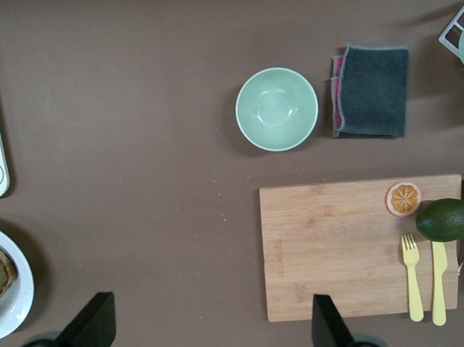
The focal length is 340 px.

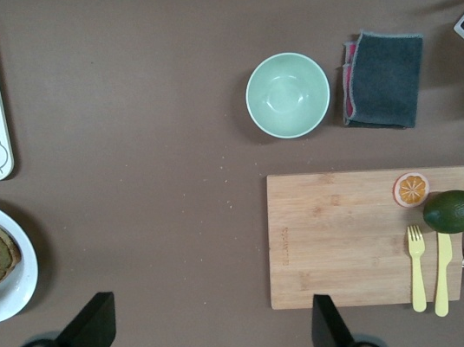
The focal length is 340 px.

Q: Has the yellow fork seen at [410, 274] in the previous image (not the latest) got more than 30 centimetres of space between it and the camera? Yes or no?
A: yes
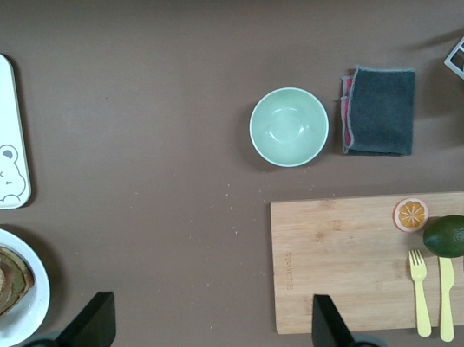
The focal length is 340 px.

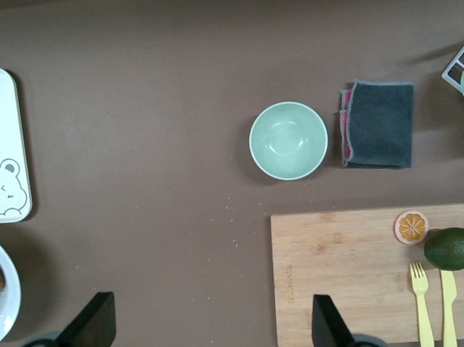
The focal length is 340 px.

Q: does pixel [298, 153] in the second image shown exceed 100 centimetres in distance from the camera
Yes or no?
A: no
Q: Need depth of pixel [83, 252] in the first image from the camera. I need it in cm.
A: approx. 58.7 centimetres
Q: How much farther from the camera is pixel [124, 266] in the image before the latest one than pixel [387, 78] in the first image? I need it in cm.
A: 8.7 centimetres
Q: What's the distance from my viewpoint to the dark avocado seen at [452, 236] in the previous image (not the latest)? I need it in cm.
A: approx. 49.8 centimetres
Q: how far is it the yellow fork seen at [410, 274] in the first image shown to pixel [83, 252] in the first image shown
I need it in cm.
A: approx. 56.6 centimetres
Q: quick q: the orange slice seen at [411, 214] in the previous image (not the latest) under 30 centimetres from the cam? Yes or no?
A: no
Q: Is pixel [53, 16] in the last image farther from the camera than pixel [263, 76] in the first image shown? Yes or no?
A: yes
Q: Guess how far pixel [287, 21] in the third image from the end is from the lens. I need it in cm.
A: approx. 51.6 centimetres
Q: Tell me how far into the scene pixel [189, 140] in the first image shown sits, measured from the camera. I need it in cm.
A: approx. 55.4 centimetres
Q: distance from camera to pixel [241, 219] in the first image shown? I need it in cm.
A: approx. 56.9 centimetres
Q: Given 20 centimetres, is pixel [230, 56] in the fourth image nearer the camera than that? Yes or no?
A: no
